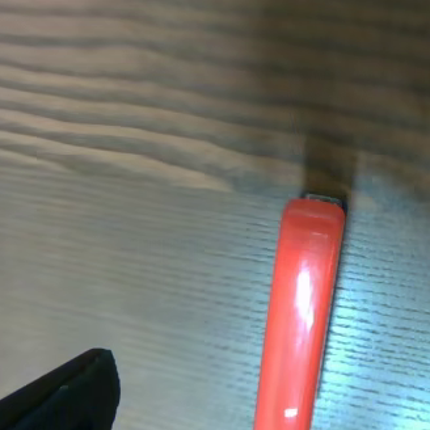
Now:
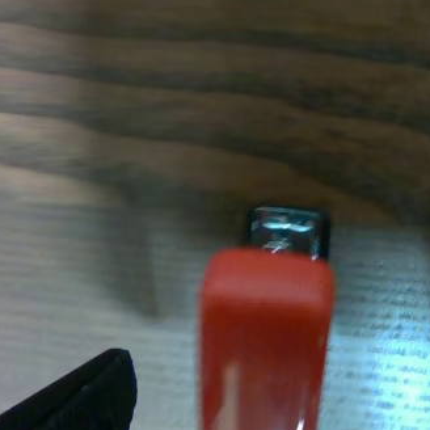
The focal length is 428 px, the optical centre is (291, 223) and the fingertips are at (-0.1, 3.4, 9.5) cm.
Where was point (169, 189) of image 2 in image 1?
[260, 182]
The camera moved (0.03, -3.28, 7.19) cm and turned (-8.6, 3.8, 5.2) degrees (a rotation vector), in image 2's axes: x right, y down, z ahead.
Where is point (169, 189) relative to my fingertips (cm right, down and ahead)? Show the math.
In image 1: (260, 182)
Lens distortion: small
Corrected for the turn = (260, 182) rotated by (8.6, -3.8, -5.2) degrees = (223, 120)
Shift in y = 120 - 189 = -69 px
Pixels from centre = 120 - 223 = -103 px
Depth = (focal length * move down - pixels from centre * move ahead) / shift = (428 * (-3.28) - (-103) * 7.19) / (-69) = (-1403.84 - (-740.57)) / (-69) = -663.27 / (-69) = 9.6 cm
Right of the camera = (x - centre x) * depth / focal length = (169 - 291) * 9.6 / 428 = -2.7 cm
Down from the camera = (y - centre y) * depth / focal length = (189 - 223) * 9.6 / 428 = -0.8 cm
Offset = (right, down, depth) - fingertips = (-2.7, -0.8, 9.6) - (-0.1, 3.4, 9.5) = (-2.6, -4.2, 0.1) cm
Would closing now pinch that exact spot? no
